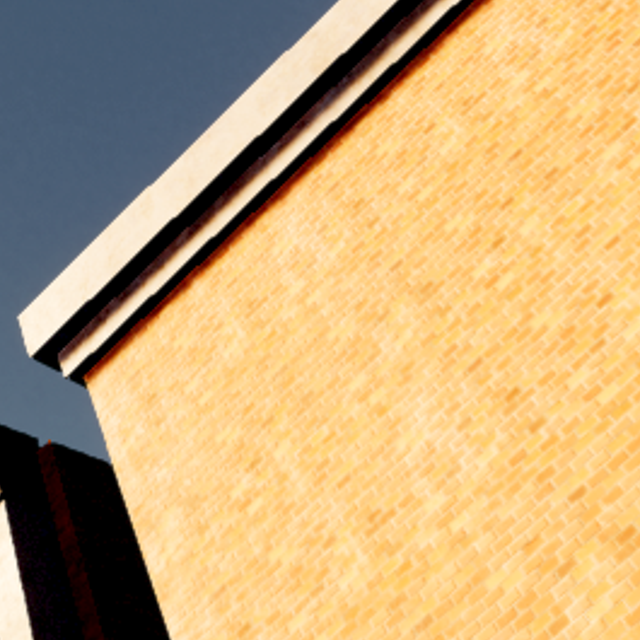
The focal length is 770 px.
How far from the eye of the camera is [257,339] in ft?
20.5

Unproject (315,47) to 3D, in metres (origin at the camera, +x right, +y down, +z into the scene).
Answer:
(0.04, -2.31, 7.14)

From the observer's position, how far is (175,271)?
712 cm

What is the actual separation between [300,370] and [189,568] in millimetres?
1594

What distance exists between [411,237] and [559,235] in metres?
1.18

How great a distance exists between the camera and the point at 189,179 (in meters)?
7.34

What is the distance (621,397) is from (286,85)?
4298 millimetres

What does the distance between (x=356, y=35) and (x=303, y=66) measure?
548 millimetres

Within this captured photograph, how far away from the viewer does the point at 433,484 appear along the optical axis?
4.64 m

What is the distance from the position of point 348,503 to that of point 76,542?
2942mm

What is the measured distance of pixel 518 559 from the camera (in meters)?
4.06

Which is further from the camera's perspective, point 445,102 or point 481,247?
point 445,102

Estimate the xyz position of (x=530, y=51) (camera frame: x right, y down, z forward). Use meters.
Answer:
(1.61, -2.00, 5.90)

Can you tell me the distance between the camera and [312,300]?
607 centimetres

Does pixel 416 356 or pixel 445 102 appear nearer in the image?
pixel 416 356

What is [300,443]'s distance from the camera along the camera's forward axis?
17.9 feet

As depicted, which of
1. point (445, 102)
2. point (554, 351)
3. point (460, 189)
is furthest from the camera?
point (445, 102)

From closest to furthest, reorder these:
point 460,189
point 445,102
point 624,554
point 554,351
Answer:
point 624,554 → point 554,351 → point 460,189 → point 445,102

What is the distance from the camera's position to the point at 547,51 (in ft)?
19.0

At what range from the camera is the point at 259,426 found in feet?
19.0

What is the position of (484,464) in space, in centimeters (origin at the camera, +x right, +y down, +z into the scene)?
(99, 87, 448)

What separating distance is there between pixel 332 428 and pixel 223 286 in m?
1.96

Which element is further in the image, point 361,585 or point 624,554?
point 361,585
